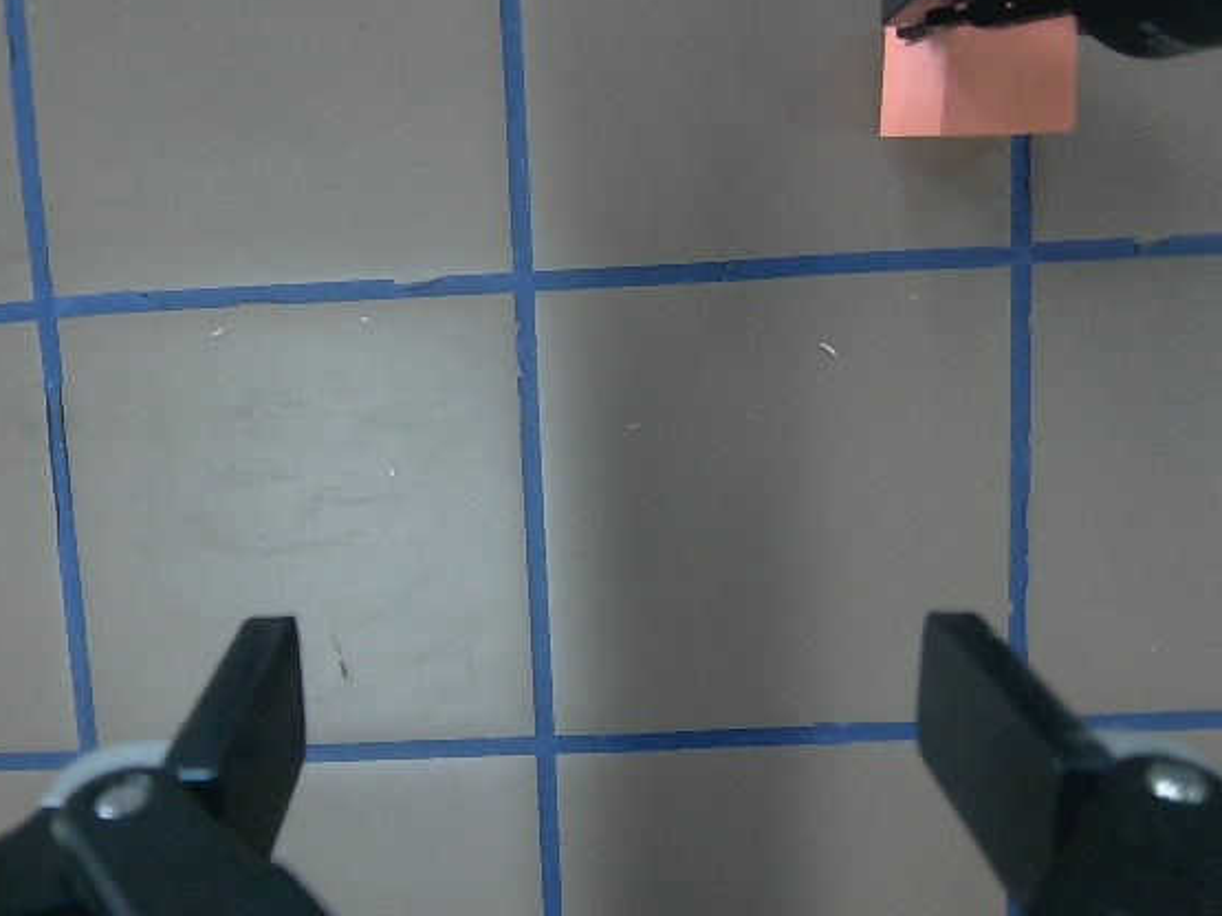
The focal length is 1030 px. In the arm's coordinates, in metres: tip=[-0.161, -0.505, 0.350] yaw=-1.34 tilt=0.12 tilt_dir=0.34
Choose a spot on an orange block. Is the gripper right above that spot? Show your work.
Orange block: at (965, 80)
Going straight down, the gripper lands at: (585, 397)
Offset right in the image ≈ 0.159 m
Offset up in the image ≈ 0.137 m
Image right, in the arm's axes = (cos(yaw), sin(yaw)) = (cos(-1.34), sin(-1.34)) = (0.229, -0.973)
Image up, in the arm's axes = (-sin(yaw), cos(yaw)) = (0.973, 0.229)
Move = offset right × image right + offset up × image up = 0.159 × (0.229, -0.973) + 0.137 × (0.973, 0.229) = (0.170, -0.123) m
New position = tip + move = (-0.161, -0.505) + (0.170, -0.123) = (0.009, -0.628) m
Length of the move = √(0.170² + (-0.123)²) = 0.210 m
Lined up (within 0.02 m)? 0.210 ≥ 0.02, so no
